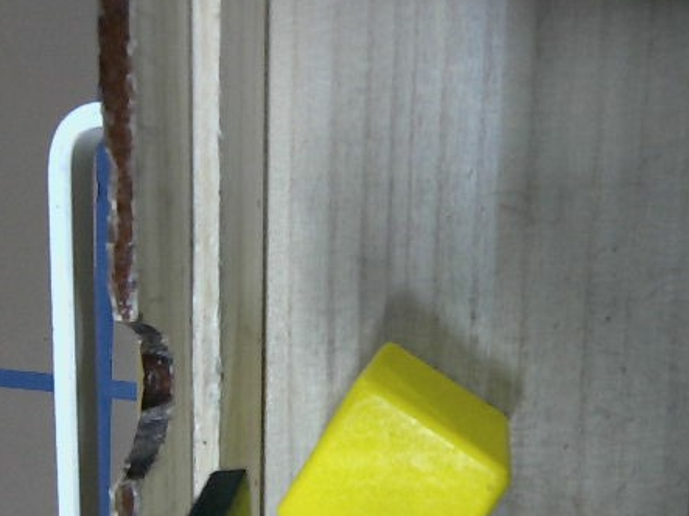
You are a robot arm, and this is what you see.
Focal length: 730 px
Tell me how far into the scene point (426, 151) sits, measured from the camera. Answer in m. 0.231 m
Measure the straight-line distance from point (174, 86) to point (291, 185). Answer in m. 0.058 m
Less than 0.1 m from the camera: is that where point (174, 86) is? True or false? False
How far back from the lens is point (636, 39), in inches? 8.4 in
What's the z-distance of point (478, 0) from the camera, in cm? 22.2 cm
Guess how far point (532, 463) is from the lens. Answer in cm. 23.6 cm
